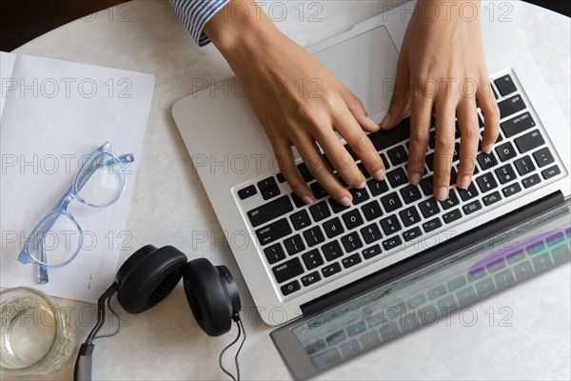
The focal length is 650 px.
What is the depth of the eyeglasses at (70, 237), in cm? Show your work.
Edge pixels: (133, 154), (37, 282)
Physical span ≈ 19.0 cm
Span in pixels = sqrt((133 - 37)^2 + (282 - 154)^2) = 160 px
Depth = focal length * physical span / span in pixels = 650 * 19.0 / 160 = 77.2 cm
